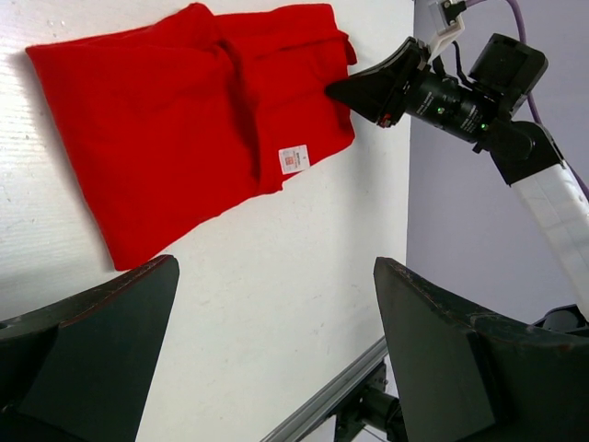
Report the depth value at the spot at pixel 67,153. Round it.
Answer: ~0.24 m
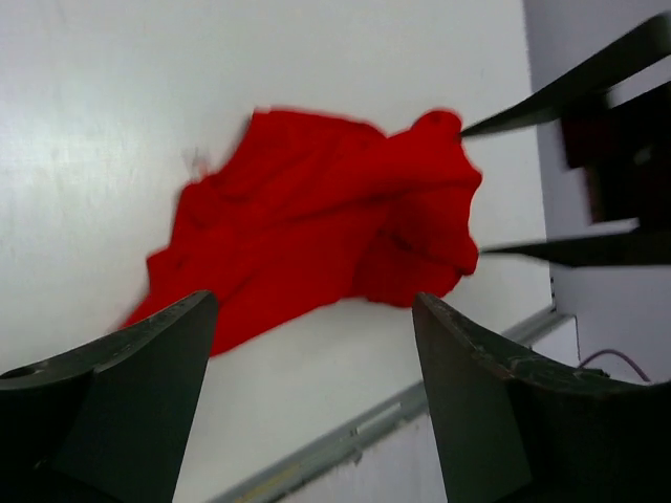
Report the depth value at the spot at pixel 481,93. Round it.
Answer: ~0.63 m
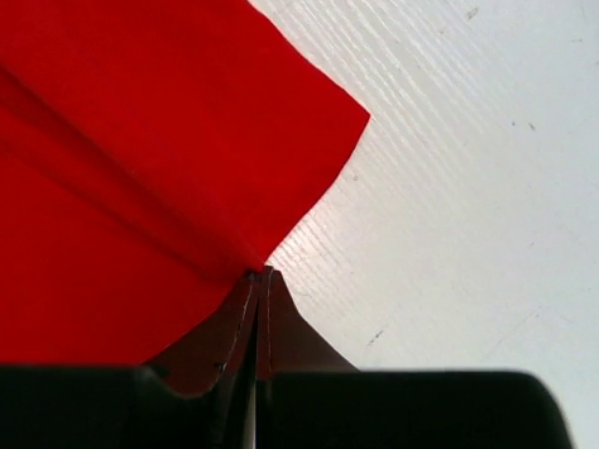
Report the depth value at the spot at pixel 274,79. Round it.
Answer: ~0.22 m
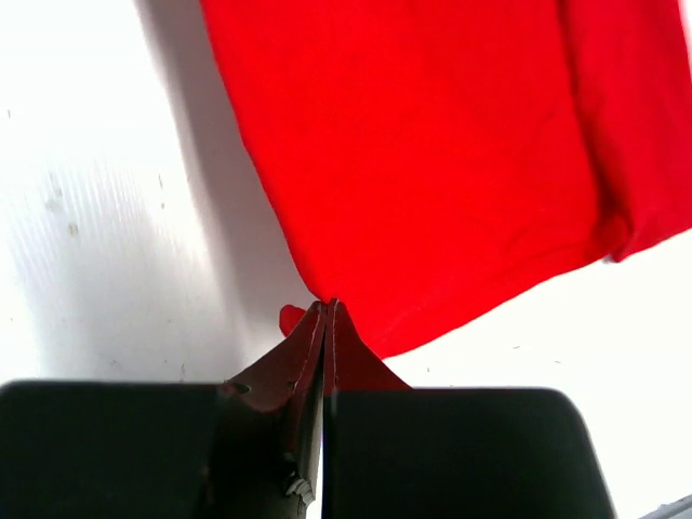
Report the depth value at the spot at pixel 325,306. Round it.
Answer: ~0.14 m
